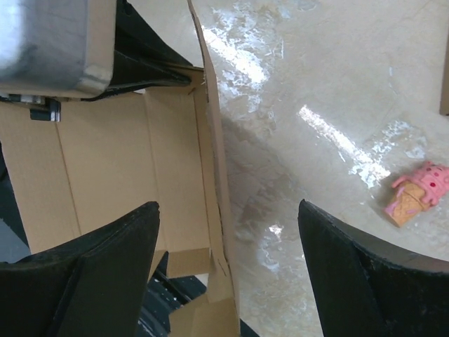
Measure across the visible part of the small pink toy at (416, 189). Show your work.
Actual size ~ 3.5 cm
Edges: (408, 174), (428, 208)
Size in the image = sqrt((428 - 408)**2 + (208 - 174)**2) = 39 px
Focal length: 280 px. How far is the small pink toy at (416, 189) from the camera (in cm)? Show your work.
Depth = focal length * actual size / size in the image = 280 * 3.5 / 39 = 25.1 cm
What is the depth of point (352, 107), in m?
0.29
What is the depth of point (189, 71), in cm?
19.5
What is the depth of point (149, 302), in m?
0.36
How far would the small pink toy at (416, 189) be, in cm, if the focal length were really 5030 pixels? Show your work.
Depth = focal length * actual size / size in the image = 5030 * 3.5 / 39 = 451.4 cm
